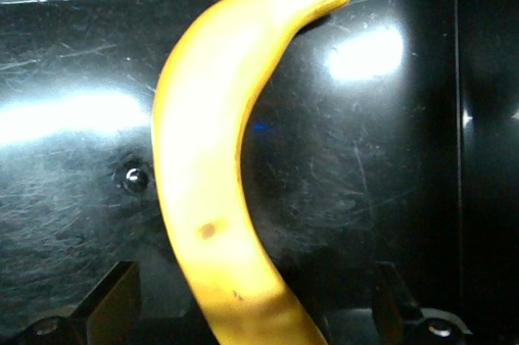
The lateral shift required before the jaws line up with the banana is 13 mm left.
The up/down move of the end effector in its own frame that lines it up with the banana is 88 mm up.
